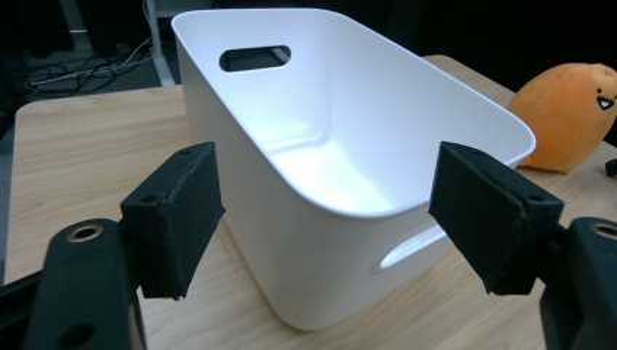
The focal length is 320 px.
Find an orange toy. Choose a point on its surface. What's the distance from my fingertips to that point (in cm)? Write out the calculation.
Where the fingertips would meet: pixel (322, 161), depth: about 10.8 cm
Orange toy: pixel (563, 102), depth: about 38.9 cm
Forward = object depth - fingertip depth = 38.9 - 10.8 = 28.1 cm
Right of the fingertips: about 31.3 cm
Down from the fingertips: about -8.5 cm
Straight-line distance = sqrt(forward^2 + right^2 + down^2) = sqrt(28.1^2 + 31.3^2 + (-8.5)^2) = 42.9 cm
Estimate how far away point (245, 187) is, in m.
0.199
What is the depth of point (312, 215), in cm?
14.2
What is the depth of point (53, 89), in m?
1.435
